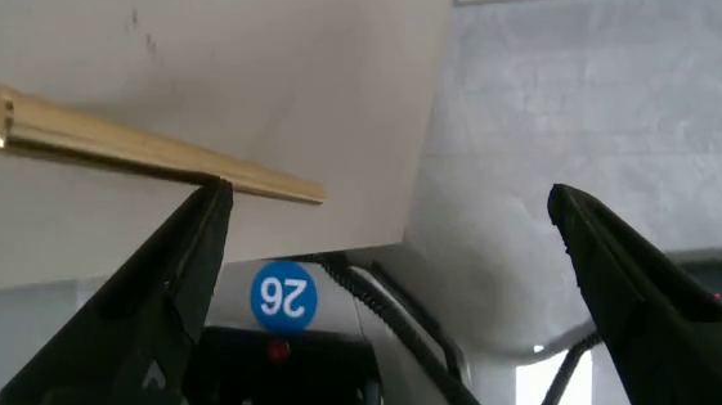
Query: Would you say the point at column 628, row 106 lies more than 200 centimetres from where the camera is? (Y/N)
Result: N
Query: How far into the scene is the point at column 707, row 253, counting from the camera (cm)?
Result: 62.5 centimetres
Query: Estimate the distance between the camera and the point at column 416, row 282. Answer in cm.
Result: 75.6 centimetres
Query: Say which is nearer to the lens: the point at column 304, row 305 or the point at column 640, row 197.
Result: the point at column 304, row 305
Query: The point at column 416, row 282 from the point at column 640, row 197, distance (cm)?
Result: 38.5 centimetres
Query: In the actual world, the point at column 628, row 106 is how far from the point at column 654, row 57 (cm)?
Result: 8.9 centimetres
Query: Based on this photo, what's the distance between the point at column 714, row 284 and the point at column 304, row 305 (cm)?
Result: 56.6 centimetres
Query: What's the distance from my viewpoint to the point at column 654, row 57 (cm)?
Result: 68.0 centimetres
